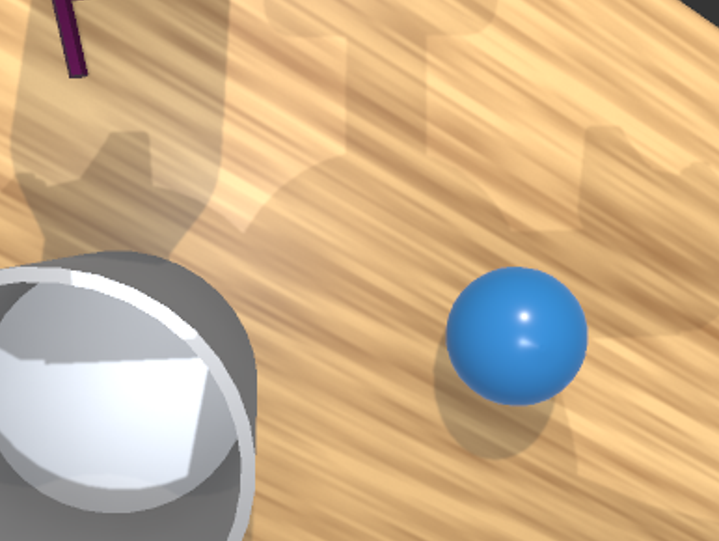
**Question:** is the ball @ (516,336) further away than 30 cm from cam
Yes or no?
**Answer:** No

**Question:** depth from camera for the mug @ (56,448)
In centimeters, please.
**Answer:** 21.6 cm

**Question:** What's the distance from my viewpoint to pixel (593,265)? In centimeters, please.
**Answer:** 24.1 cm

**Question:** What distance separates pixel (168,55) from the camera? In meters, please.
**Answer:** 0.217 m

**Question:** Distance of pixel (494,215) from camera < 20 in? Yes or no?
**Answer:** Yes

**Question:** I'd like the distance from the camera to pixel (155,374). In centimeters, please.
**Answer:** 21.9 cm

